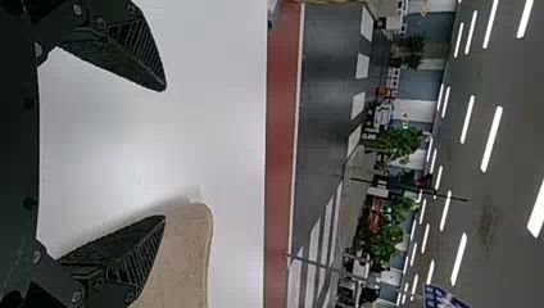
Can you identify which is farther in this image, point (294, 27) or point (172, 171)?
point (294, 27)

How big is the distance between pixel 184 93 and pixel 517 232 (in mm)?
4949

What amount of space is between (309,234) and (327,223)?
1251mm

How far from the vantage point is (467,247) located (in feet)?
18.725

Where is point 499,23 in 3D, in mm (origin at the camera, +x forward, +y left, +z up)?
(6146, -5082, 2886)

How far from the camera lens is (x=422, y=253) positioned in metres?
10.463

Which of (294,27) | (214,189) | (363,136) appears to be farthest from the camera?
(363,136)

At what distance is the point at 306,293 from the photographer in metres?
4.810

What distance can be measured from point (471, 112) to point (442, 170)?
343.5 centimetres

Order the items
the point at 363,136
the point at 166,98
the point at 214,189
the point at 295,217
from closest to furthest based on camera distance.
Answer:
the point at 166,98, the point at 214,189, the point at 295,217, the point at 363,136

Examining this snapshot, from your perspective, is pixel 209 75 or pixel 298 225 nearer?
pixel 209 75

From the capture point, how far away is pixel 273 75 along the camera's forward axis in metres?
2.533

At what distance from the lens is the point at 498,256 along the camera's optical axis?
13.755ft

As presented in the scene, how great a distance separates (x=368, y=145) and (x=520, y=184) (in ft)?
15.607

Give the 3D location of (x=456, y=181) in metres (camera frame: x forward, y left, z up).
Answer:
(7.592, -5.069, -0.792)

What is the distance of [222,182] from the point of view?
445mm

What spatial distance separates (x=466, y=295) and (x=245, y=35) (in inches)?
268.23

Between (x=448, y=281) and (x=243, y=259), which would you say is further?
(x=448, y=281)

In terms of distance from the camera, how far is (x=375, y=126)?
9.234 meters

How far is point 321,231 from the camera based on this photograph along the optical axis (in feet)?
17.255

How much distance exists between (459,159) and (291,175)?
6479 millimetres

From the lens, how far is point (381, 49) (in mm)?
10140

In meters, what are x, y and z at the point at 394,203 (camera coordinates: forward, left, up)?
(13.171, -5.822, -2.406)
